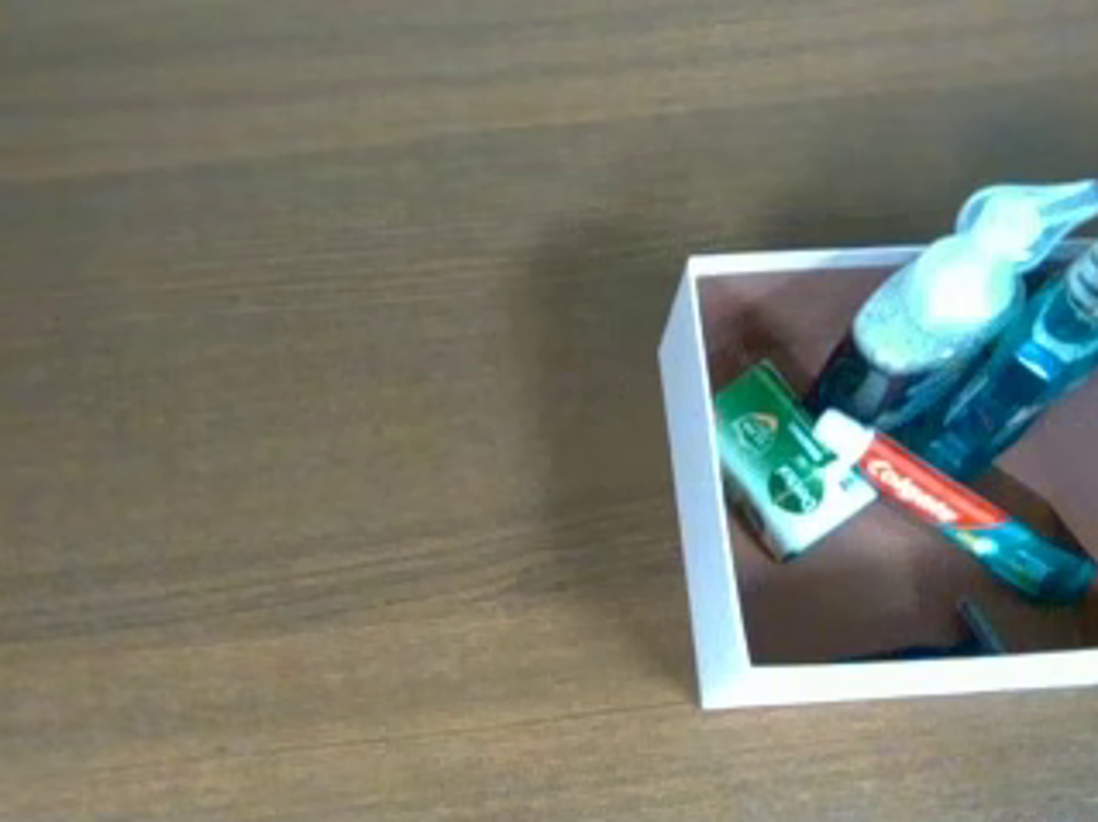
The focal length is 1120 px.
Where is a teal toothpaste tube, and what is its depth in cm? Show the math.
Pixel: (1051, 576)
Endpoints: (820, 436), (1083, 592)
Size in the image = √((1083 - 820)² + (592 - 436)²) = 306 px
Physical size ≈ 14.6 cm
Depth = focal length · physical size / size in the image = 1120 · 14.6 / 306 = 53.4 cm
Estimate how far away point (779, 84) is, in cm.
65.5
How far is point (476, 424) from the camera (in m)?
0.581
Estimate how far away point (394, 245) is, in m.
0.616
